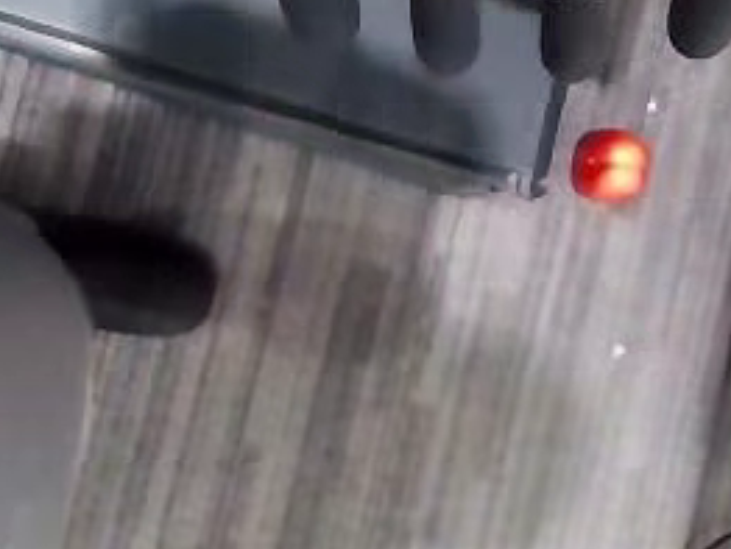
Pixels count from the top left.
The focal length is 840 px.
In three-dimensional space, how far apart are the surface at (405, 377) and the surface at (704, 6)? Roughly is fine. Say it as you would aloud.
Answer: Fifty-two centimetres
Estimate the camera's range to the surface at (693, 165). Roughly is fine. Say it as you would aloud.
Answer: Sixty-nine centimetres
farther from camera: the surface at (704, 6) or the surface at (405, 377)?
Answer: The surface at (405, 377)
